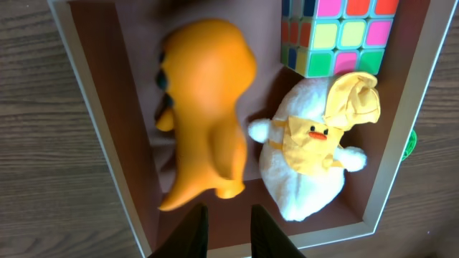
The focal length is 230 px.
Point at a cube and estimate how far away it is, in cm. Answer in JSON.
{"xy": [351, 35], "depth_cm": 15.0}
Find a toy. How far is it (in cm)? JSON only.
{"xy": [206, 75], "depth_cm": 14.1}
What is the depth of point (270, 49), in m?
0.201
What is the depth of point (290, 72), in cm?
21.3
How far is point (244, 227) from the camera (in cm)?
21.3
